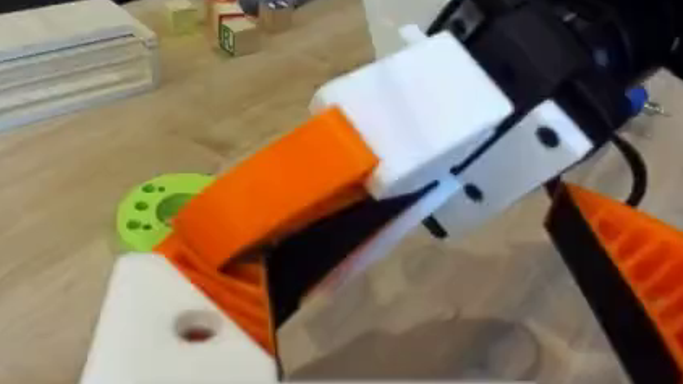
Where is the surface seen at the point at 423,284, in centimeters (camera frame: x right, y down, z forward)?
(5.3, 6.0, 39.7)

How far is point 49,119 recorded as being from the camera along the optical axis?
48.3 centimetres

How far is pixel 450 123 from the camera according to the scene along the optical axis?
0.533 ft

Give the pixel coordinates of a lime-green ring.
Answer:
[157,206]

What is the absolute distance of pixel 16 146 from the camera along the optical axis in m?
0.448

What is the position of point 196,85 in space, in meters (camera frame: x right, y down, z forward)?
(-0.141, -0.104, 0.560)

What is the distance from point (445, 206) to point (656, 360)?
10.2 centimetres

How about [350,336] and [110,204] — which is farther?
[110,204]

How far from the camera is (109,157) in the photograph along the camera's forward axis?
0.453m

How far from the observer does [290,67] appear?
615 millimetres

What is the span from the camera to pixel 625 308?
0.462 ft

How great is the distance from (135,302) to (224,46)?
53.3cm

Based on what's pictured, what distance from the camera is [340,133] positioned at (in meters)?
0.146

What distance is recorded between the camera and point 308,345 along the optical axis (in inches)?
13.55

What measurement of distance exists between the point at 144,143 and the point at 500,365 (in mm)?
314

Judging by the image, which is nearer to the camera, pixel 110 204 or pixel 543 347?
pixel 543 347

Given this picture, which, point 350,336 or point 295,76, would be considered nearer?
point 350,336

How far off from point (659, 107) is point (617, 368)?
37.4cm
